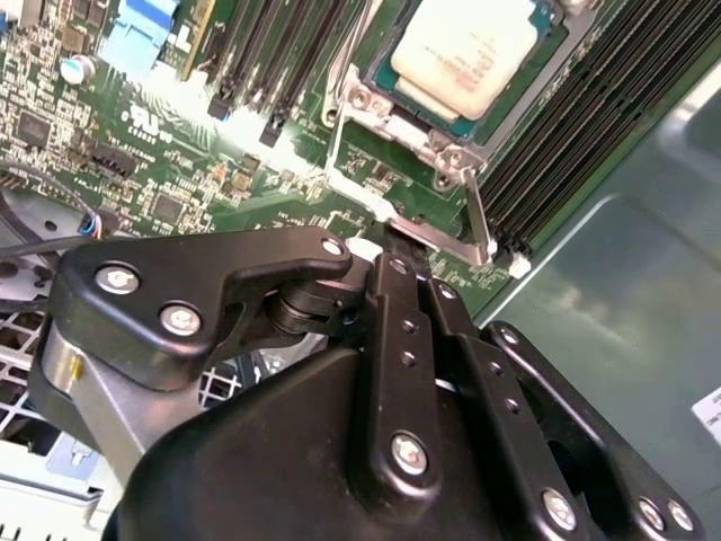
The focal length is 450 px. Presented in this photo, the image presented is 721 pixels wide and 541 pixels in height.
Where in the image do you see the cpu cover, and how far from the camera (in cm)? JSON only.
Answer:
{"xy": [442, 145], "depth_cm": 18.5}

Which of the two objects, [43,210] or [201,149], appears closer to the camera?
[201,149]

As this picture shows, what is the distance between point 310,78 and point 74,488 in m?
0.192

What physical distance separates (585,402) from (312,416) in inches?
2.83

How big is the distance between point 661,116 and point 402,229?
12.6 cm

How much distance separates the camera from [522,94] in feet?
0.582

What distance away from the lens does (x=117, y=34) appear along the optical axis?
0.157m

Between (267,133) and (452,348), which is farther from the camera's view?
(267,133)

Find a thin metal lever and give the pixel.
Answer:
(481,220)

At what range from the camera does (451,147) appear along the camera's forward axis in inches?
7.24

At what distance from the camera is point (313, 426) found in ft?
0.221

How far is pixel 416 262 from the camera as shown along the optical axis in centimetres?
14.3

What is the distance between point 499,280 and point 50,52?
0.216 metres

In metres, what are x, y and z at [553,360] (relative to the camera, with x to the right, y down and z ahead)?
(0.082, 0.038, 0.186)

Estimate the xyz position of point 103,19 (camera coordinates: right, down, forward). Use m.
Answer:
(-0.092, -0.089, 0.159)

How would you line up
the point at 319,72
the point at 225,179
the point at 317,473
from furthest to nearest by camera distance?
the point at 225,179
the point at 319,72
the point at 317,473

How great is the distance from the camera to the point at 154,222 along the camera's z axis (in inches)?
8.08

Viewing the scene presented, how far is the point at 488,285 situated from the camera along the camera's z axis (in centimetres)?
23.2

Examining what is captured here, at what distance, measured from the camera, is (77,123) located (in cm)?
17.9
